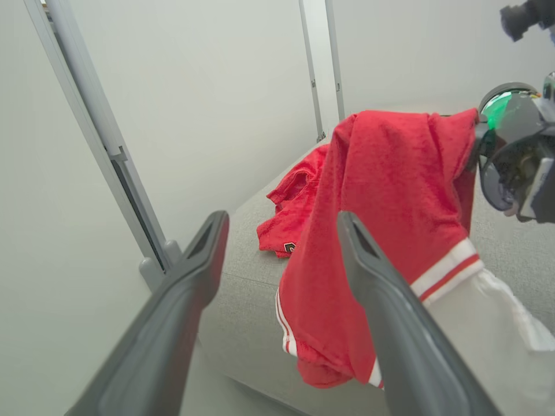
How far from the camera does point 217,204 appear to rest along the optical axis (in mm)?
886

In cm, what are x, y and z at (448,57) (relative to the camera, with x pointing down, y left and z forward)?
(-56.7, -64.4, 99.2)

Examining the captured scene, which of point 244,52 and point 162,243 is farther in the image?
point 244,52

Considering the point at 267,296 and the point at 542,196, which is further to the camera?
the point at 267,296

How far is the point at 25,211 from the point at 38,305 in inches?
6.75

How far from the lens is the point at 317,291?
0.21 m

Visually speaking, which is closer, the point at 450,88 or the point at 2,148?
the point at 2,148

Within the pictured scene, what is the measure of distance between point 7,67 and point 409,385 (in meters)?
0.66

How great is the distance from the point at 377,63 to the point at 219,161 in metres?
0.81

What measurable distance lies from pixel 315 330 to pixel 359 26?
1269 millimetres

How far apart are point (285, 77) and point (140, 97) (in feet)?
2.28

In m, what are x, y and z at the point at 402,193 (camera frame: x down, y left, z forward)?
(-0.008, -0.074, 0.162)

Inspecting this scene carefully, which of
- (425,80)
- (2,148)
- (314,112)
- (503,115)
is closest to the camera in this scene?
(503,115)

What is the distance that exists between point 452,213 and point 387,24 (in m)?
1.20

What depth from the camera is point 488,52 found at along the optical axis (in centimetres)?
91.9

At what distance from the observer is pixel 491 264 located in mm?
287

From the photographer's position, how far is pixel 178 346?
0.07 meters

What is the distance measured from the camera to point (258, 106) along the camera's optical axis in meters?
1.03

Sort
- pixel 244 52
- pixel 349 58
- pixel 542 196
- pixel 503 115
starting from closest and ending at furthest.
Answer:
pixel 542 196
pixel 503 115
pixel 244 52
pixel 349 58

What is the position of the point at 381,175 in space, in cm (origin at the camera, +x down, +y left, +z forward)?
(-2.0, -6.3, 16.6)

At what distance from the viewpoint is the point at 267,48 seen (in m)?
1.05

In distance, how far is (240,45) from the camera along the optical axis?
0.92m

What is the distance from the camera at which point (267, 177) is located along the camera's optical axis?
111.0cm
